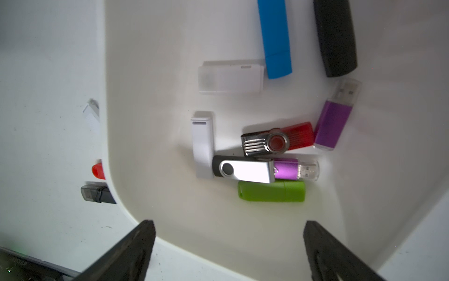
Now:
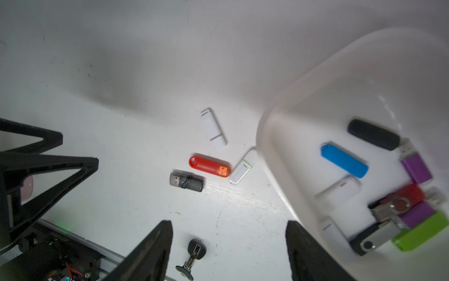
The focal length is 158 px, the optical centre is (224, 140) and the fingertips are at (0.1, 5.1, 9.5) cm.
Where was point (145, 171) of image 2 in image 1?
[59, 188]
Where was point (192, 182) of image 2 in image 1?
[105, 195]
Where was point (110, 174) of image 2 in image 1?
[32, 195]
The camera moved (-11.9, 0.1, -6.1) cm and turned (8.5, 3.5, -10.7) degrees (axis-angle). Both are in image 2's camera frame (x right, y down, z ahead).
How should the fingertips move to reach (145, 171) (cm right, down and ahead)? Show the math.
Match in image 1: (59, 188)
Lens distortion: small
Corrected for the turn = (59, 188) rotated by (-8.5, -3.5, 10.7) degrees = (20, 182)
Disparity in x = 20 - 145 = -125 px
Pixels from centre = 20 - 224 = -204 px
Depth = (focal length * move right - pixels from centre * move ahead) / disparity = (158 * (-11.9) - (-204) * (-6.1)) / (-125) = (-1880.2 - 1244.4) / (-125) = -3124.6 / (-125) = 25.0 cm
Right of the camera ≈ -12.6 cm
Down from the camera ≈ 4.6 cm
From the fingertips = (right, down, depth) - fingertips = (-12.6, 4.6, 25.0) - (0.1, 5.1, 9.5) = (-12.7, -0.5, 15.5) cm
Between the fingers? no
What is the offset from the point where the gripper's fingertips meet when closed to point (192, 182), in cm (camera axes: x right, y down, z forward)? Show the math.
Match in image 1: (105, 195)
Lens distortion: small
Corrected for the turn = (105, 195) rotated by (-8.5, -3.5, 10.7) degrees = (70, 199)
Disparity in x = 70 - 192 = -122 px
Pixels from centre = 70 - 224 = -154 px
Depth = (focal length * move right - pixels from centre * move ahead) / disparity = (158 * (-11.9) - (-154) * (-6.1)) / (-122) = (-1880.2 - 939.4) / (-122) = -2819.6 / (-122) = 23.1 cm
Right of the camera ≈ -4.6 cm
Down from the camera ≈ 5.8 cm
From the fingertips = (right, down, depth) - fingertips = (-4.6, 5.8, 23.1) - (0.1, 5.1, 9.5) = (-4.7, 0.7, 13.6) cm
Between the fingers? no
